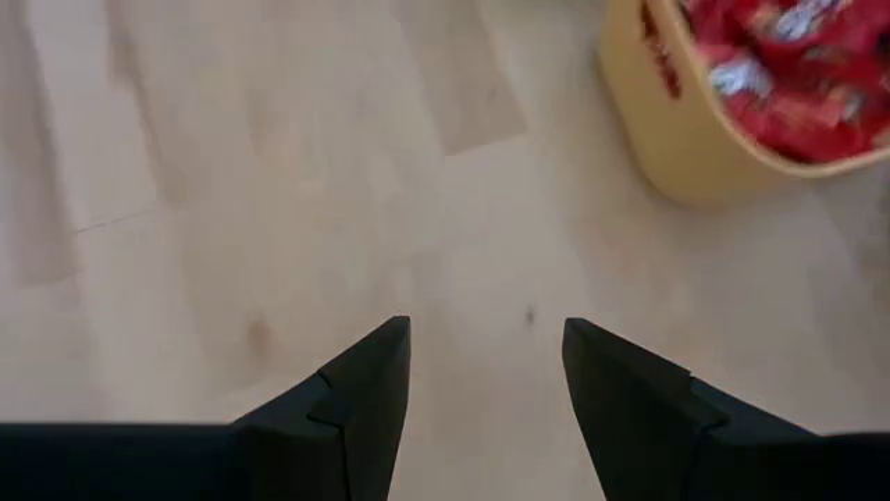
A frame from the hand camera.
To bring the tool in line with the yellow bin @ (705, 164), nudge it right.
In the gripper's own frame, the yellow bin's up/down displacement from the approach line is 2.4 centimetres up.
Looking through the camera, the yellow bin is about 18.7 centimetres away.
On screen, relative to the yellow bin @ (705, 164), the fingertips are lower.
